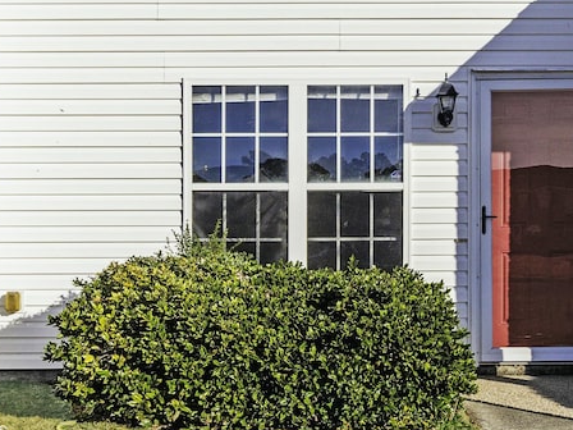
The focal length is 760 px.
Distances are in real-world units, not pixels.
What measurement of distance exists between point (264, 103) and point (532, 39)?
207 cm

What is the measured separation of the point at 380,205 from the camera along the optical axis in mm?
5642

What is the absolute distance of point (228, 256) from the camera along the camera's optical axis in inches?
208

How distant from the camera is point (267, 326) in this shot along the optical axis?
4.18 meters

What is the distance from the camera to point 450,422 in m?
4.35

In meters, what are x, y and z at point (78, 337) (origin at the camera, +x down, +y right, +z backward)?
(0.69, -1.17, -4.30)

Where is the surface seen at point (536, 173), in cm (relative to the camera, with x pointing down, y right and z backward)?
(-32, 190, -569)

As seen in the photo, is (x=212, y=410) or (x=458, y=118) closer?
(x=212, y=410)

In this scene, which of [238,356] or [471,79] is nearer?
[238,356]

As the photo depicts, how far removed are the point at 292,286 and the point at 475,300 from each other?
1907mm

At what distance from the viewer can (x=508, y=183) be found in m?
5.69

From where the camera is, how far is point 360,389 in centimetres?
401

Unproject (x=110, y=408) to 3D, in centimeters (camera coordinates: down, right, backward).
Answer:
(109, -99, -433)

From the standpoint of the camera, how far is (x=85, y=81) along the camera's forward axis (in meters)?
5.70

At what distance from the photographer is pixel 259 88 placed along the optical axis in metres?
5.67

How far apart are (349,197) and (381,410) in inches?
76.9

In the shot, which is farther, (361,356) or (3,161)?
(3,161)

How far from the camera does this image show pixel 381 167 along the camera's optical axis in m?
5.64

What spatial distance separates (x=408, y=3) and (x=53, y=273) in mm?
3340

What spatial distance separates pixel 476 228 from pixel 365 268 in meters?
0.89

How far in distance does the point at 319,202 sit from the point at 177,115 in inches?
49.2
